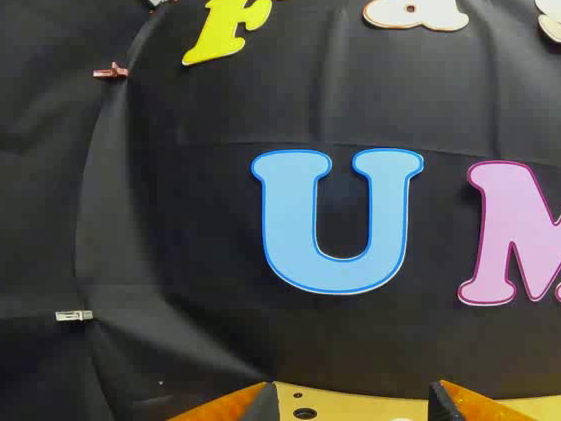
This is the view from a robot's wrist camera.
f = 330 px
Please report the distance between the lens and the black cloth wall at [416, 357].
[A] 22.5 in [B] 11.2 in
A
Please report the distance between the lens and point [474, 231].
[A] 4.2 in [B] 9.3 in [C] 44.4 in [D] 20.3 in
D
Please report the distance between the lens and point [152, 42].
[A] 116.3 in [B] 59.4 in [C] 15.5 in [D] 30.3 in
D
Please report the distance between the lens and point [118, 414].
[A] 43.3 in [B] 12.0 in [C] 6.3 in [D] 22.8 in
D
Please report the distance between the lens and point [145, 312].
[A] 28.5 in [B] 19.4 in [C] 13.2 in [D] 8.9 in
A
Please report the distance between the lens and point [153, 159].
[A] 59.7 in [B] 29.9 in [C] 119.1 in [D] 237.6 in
B
